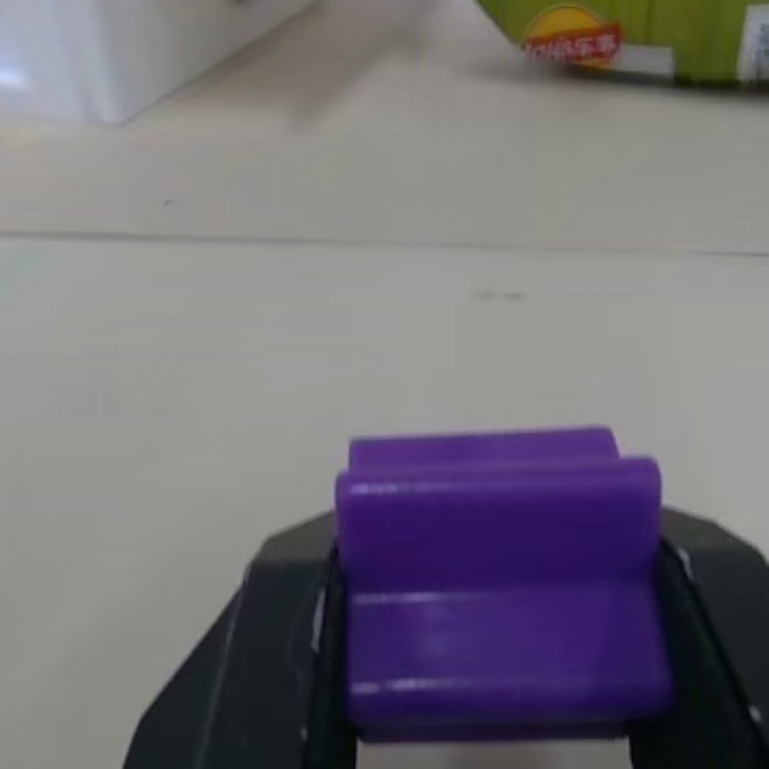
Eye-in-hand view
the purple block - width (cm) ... 3
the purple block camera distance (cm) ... 8
